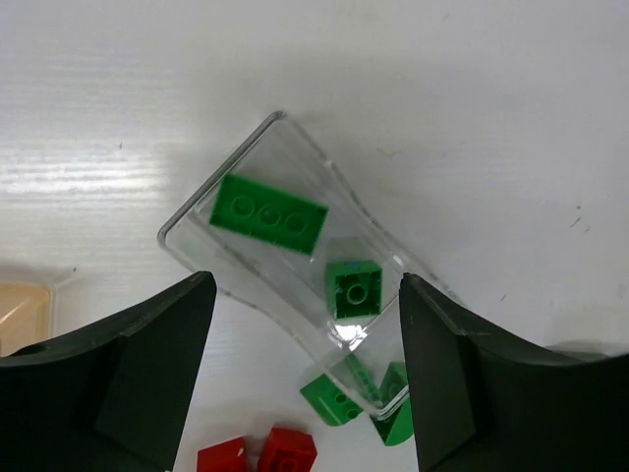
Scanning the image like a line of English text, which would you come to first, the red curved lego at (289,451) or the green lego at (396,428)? the red curved lego
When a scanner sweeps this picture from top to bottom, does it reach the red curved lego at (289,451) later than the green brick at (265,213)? yes
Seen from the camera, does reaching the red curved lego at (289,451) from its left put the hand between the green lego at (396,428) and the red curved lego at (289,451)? no
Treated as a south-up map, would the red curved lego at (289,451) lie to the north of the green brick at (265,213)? yes
